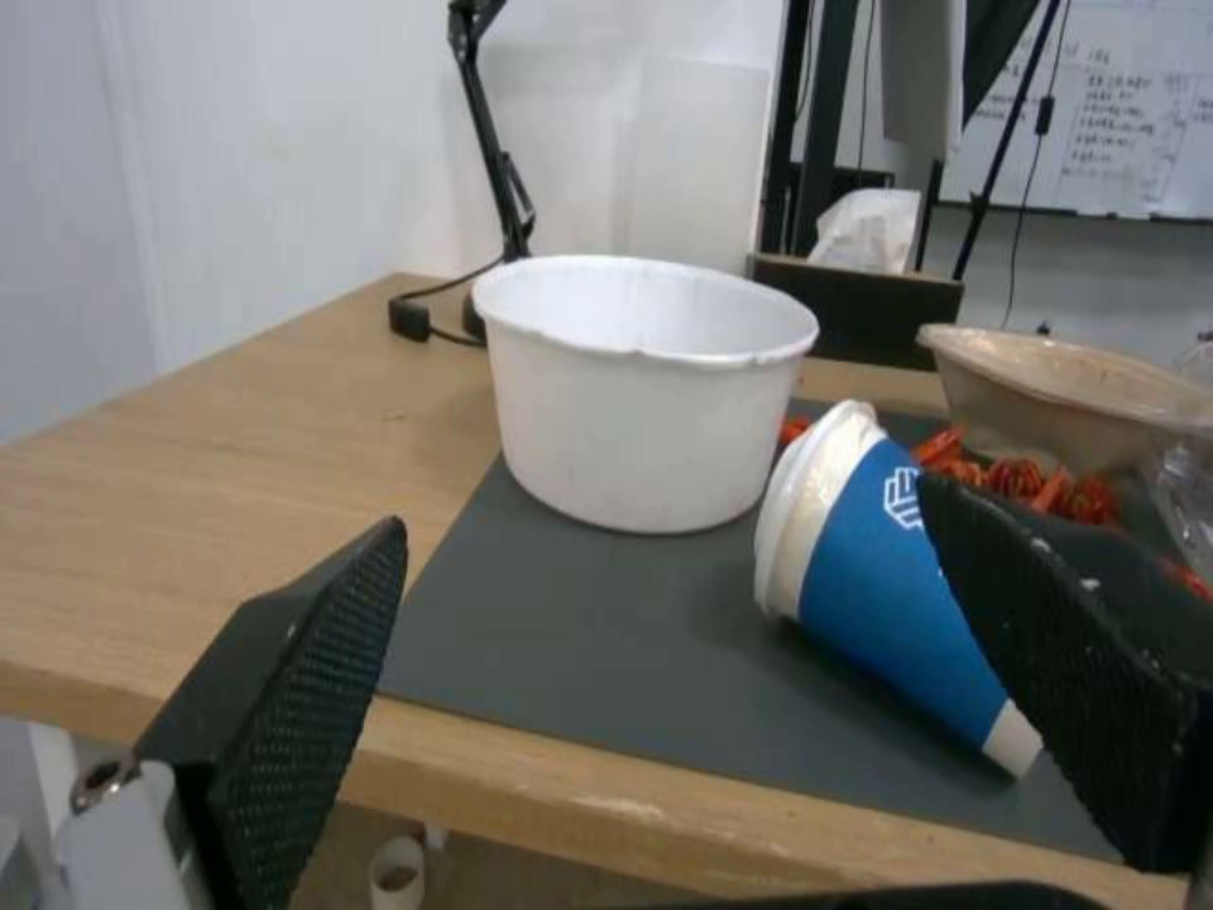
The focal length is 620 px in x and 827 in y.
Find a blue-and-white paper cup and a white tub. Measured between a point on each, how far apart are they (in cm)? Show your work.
Blue-and-white paper cup: pixel (873, 582), depth ~ 24.4 cm
White tub: pixel (638, 381), depth ~ 32.0 cm
Offset across the image ~ 11.2 cm
Depth offset = 32.0 - 24.4 = 7.6 cm
Straight-line distance = sqrt(offset across the image**2 + depth offset**2) = sqrt(11.2**2 + 7.6**2) = 13.5 cm
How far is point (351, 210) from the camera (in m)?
0.86
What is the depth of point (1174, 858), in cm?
7.0
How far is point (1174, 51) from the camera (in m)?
2.11
